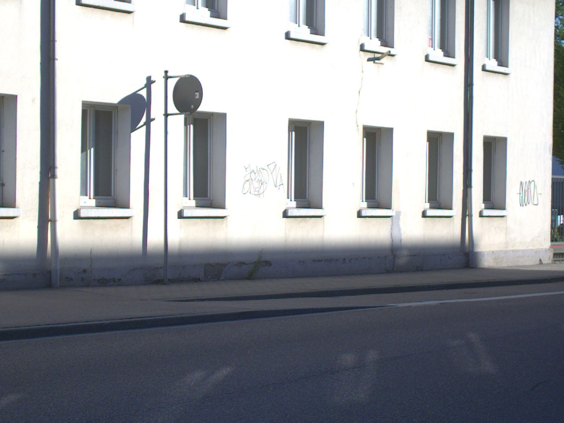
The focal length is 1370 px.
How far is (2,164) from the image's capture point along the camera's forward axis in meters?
18.9

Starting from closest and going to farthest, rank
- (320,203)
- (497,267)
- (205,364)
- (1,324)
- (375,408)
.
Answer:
(375,408) → (205,364) → (1,324) → (320,203) → (497,267)

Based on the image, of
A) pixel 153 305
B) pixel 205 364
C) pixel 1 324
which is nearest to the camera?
pixel 205 364

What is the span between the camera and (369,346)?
47.5ft

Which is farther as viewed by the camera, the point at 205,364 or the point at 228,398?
the point at 205,364

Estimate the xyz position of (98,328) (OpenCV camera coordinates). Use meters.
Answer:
(-1.92, 1.22, 14.30)

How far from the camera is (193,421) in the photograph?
30.9ft

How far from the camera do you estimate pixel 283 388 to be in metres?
11.1

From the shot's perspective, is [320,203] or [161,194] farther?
[320,203]

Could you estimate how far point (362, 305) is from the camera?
18.8m

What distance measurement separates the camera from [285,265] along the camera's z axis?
23.0 m

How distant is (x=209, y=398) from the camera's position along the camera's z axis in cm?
1037

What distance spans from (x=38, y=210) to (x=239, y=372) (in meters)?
7.69

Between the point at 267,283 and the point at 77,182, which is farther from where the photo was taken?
the point at 267,283

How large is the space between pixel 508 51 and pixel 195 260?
36.2 feet

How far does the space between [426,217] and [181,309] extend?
10863 millimetres

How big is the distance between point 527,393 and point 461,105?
54.0ft

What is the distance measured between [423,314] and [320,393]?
711 cm

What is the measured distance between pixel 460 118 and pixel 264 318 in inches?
476

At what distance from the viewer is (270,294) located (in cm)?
1997

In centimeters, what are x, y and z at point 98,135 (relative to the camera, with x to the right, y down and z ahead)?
(-269, -112, 2008)

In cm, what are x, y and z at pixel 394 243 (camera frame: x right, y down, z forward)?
(211, 59, 2572)

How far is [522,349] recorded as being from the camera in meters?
14.4
